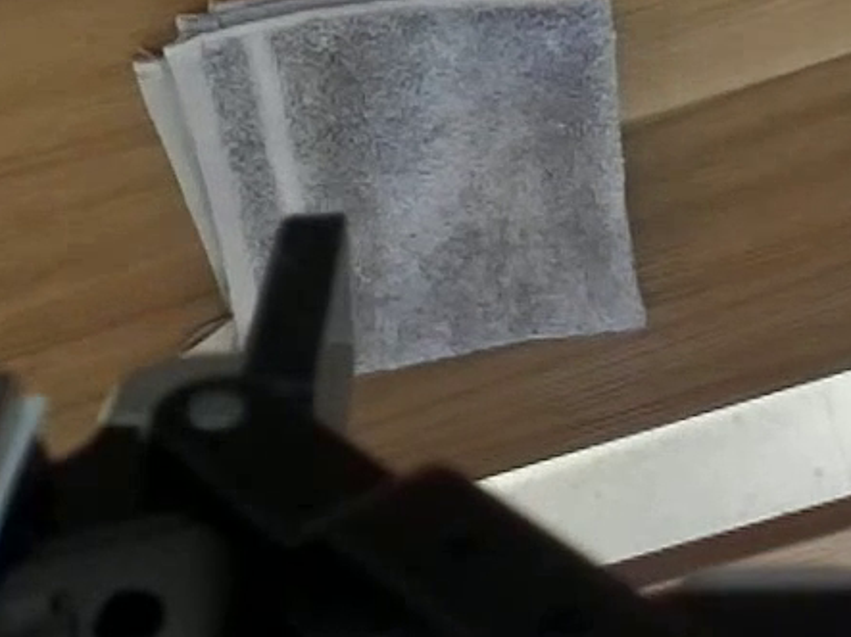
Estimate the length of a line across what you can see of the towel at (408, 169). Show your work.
Actual size ≈ 17.3 cm
Endpoints: (189, 204), (621, 136)
Size in the image = √((621 - 189)² + (204 - 136)²) = 437 px
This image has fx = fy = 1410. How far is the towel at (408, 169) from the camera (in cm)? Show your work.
Depth = focal length × actual size / size in the image = 1410 × 17.3 / 437 = 55.8 cm
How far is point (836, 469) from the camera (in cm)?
170.4
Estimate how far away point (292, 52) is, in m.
0.517
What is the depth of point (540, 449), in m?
0.647
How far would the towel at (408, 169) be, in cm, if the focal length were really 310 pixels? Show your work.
Depth = focal length × actual size / size in the image = 310 × 17.3 / 437 = 12.3 cm
